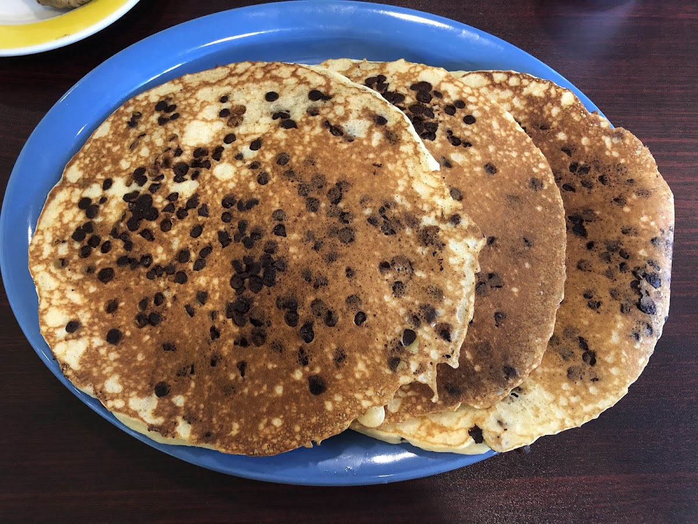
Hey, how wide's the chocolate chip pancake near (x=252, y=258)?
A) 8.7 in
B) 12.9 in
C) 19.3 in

A) 8.7 in

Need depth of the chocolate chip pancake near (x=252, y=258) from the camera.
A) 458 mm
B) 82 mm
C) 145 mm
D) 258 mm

D) 258 mm

